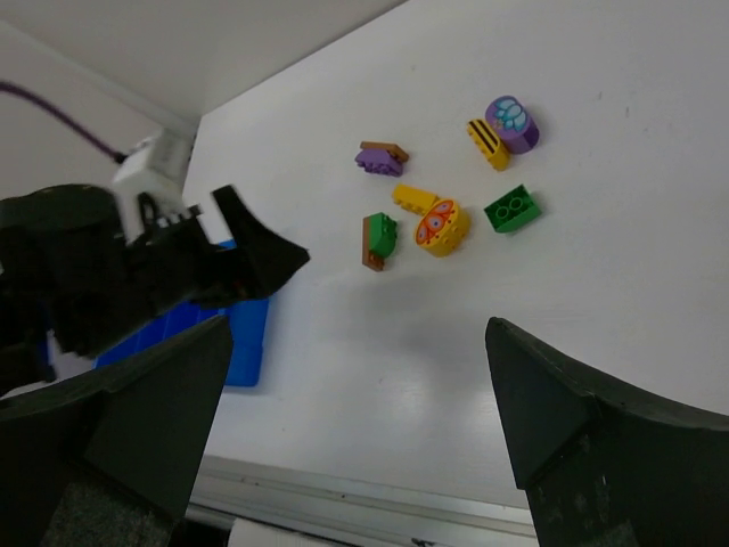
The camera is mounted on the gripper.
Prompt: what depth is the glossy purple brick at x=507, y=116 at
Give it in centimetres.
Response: 48.1 centimetres

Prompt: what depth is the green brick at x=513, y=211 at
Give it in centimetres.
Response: 46.1 centimetres

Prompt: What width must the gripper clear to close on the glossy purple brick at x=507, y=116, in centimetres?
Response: 3.6 centimetres

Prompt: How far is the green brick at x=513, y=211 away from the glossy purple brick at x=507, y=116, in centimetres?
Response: 10.7 centimetres

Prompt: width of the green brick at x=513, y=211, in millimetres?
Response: 47 millimetres

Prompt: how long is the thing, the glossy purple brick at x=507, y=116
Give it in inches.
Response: 2.7 inches

